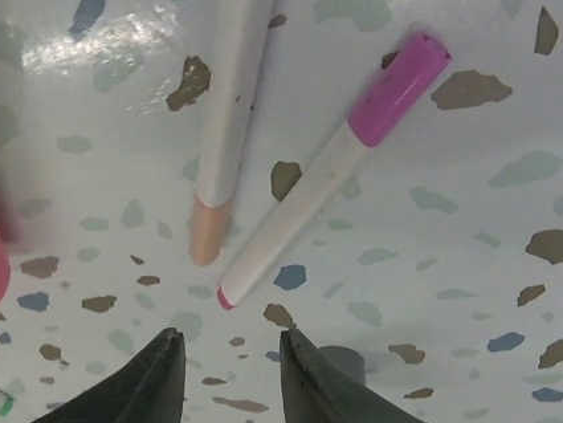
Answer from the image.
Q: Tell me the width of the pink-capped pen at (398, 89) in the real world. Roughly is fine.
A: roughly 12 mm
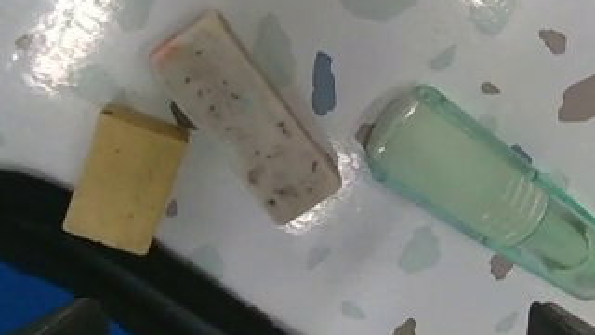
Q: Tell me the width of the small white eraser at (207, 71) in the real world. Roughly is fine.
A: roughly 19 mm
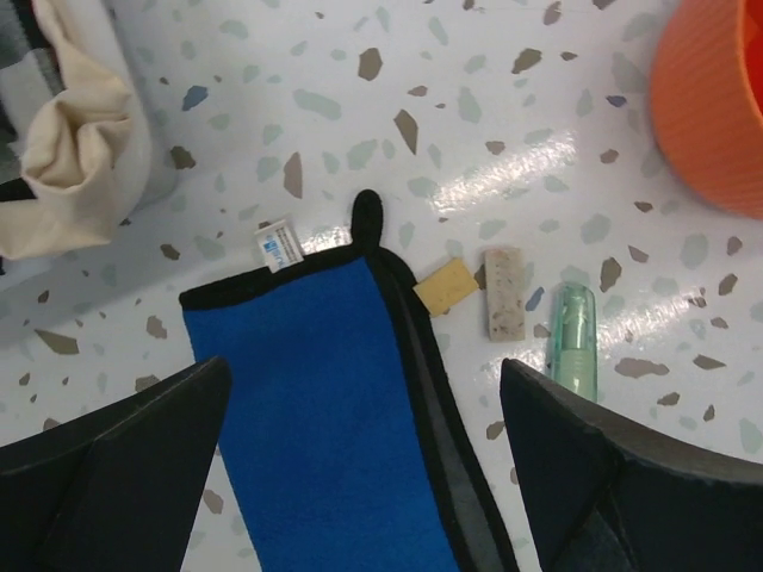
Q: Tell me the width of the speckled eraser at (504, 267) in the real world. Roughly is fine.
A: roughly 20 mm
